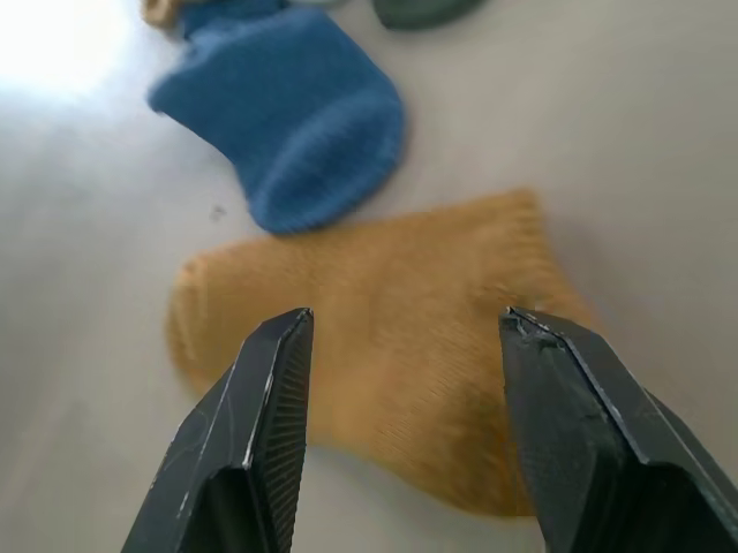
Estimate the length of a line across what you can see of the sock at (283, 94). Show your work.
Physical span ≈ 7.5 cm
Opposite edges: (222, 151), (348, 36)
Span in the image = sqrt((348 - 222)^2 + (151 - 36)^2) = 171 px
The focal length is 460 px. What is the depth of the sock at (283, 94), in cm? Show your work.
Distance = focal length * physical span / span in the image = 460 * 7.5 / 171 = 20.2 cm
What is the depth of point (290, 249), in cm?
17.3
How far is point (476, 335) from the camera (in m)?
0.116
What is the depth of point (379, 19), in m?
0.213
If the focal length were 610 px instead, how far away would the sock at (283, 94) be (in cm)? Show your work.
Distance = focal length * physical span / span in the image = 610 * 7.5 / 171 = 26.8 cm
